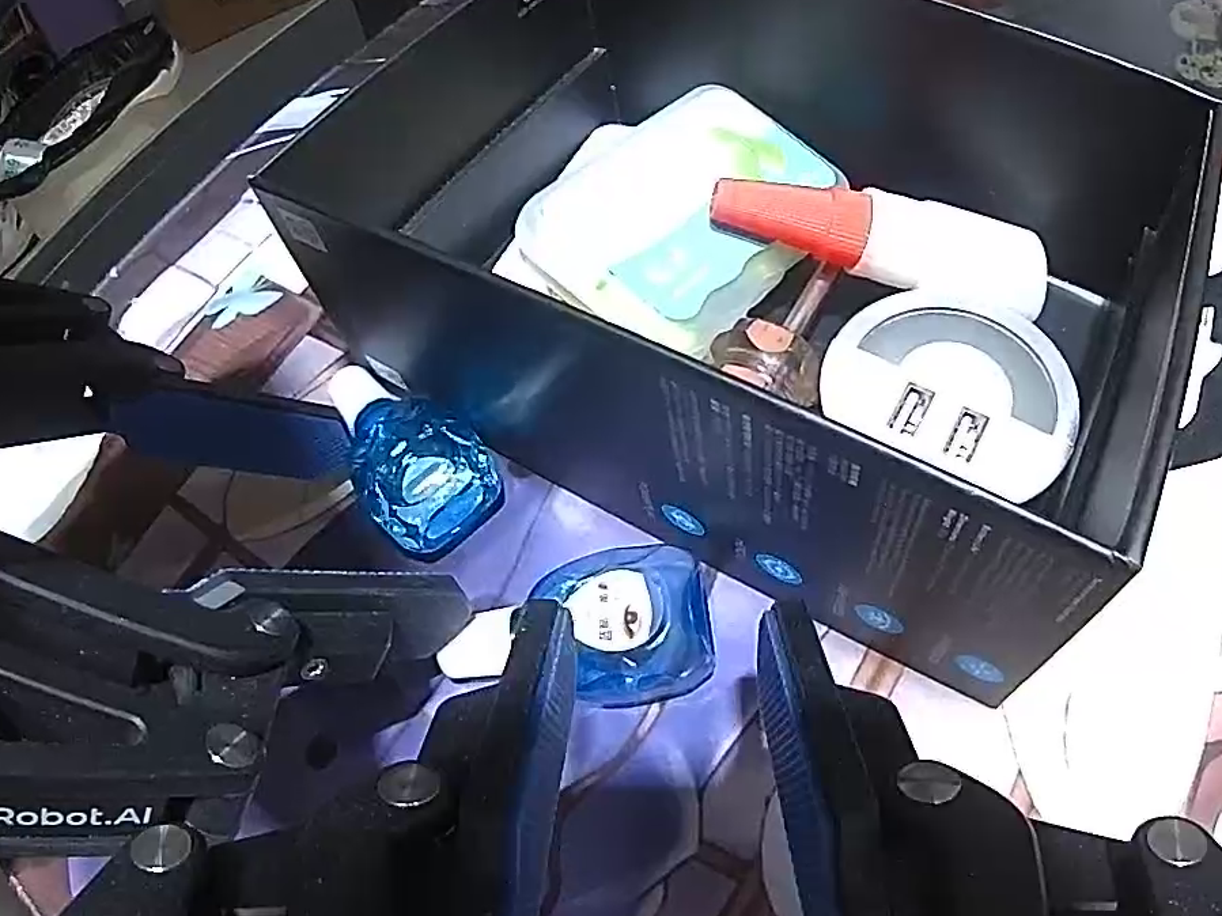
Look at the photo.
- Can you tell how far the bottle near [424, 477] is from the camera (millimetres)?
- 181 mm
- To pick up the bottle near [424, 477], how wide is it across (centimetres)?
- 2.9 cm
